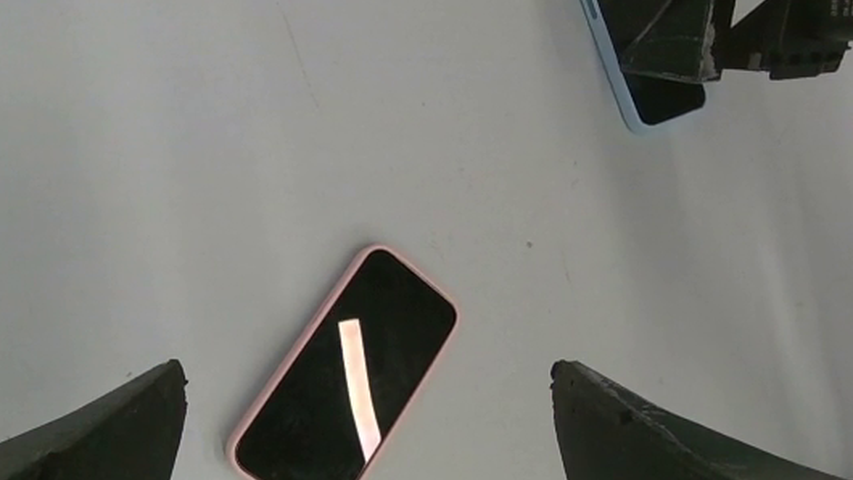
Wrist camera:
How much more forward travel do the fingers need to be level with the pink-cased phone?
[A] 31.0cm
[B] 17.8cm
B
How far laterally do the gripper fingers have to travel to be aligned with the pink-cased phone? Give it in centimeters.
left 0.4cm
